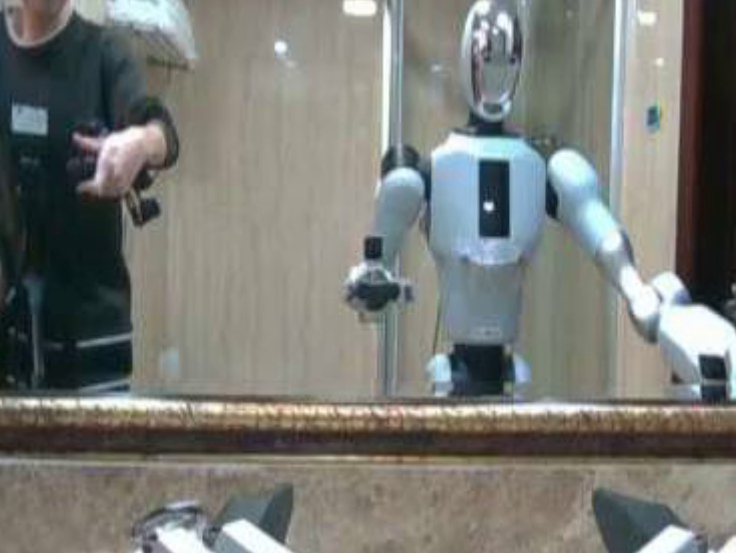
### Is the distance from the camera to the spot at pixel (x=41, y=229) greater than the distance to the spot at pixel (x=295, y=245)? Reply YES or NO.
NO

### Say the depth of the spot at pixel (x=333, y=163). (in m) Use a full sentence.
The spot at pixel (x=333, y=163) appears at a camera distance of 1.82 m.

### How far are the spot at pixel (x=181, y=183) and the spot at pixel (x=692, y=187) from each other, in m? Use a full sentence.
From the spot at pixel (x=181, y=183) to the spot at pixel (x=692, y=187) it is 1.28 m.

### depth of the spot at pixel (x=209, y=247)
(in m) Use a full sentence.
The spot at pixel (x=209, y=247) sits 1.79 m from the camera.

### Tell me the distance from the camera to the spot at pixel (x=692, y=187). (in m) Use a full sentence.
The z-distance from the camera to the spot at pixel (x=692, y=187) is 1.11 m.

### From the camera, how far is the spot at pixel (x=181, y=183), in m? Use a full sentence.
The camera is separated from the spot at pixel (x=181, y=183) by 1.80 m.

